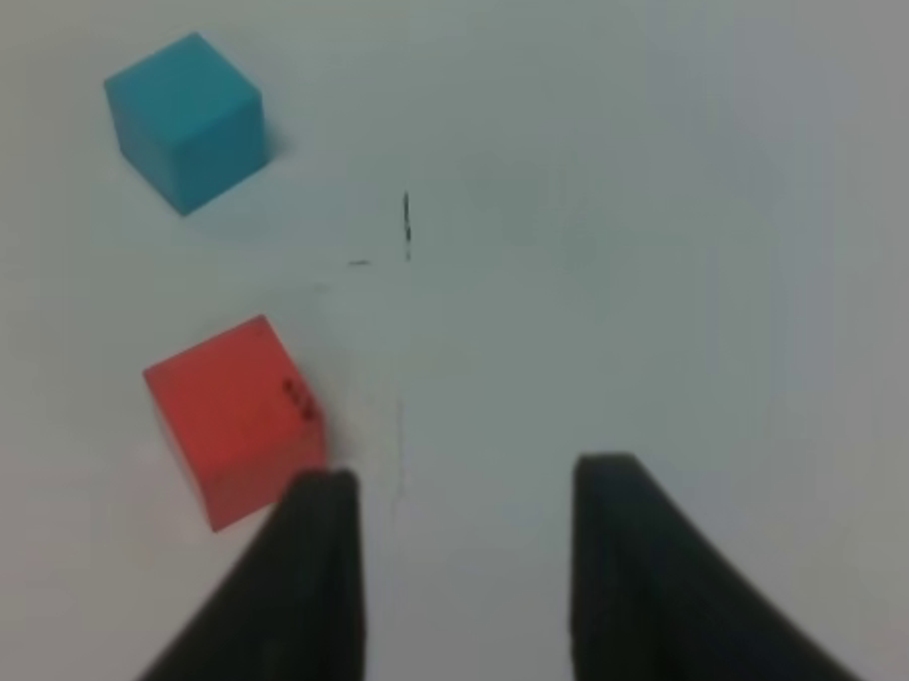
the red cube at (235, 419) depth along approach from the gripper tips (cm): 20.4
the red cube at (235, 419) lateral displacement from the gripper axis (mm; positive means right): -48
